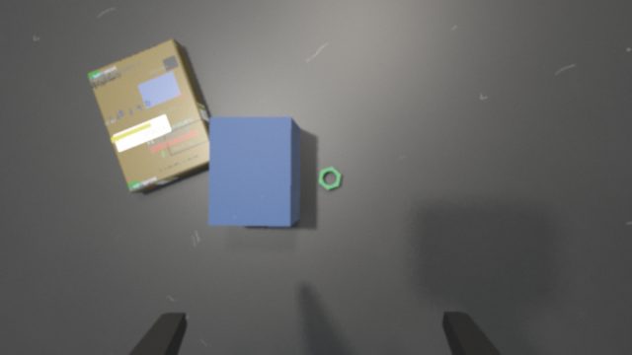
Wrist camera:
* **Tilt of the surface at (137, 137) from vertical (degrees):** 90
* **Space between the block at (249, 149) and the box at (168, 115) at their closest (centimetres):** 0.4
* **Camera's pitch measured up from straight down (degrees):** 4
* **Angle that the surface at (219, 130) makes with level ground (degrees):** 0
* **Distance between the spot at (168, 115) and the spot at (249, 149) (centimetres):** 5.4
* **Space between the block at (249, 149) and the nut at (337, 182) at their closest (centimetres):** 0.9
